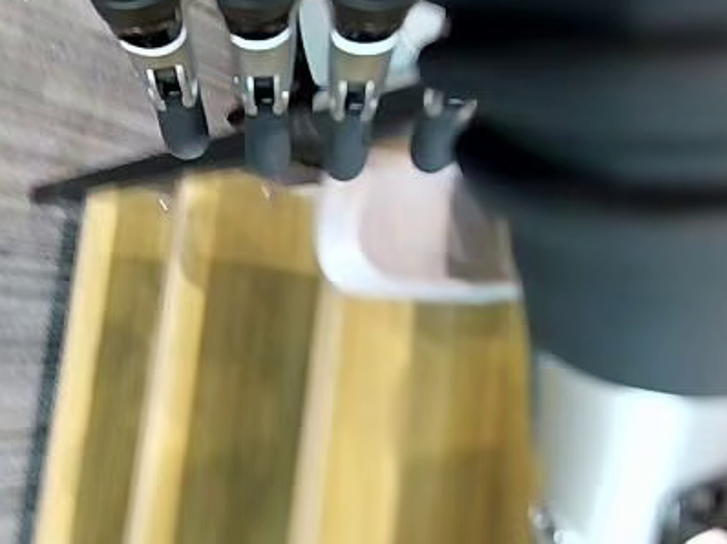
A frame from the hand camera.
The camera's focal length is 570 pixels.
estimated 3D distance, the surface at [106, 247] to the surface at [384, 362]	13.8 in
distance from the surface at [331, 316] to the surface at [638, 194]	11.0 in
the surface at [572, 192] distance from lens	2.6 in
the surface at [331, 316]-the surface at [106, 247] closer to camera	The surface at [331, 316]
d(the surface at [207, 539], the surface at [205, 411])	4.2 in
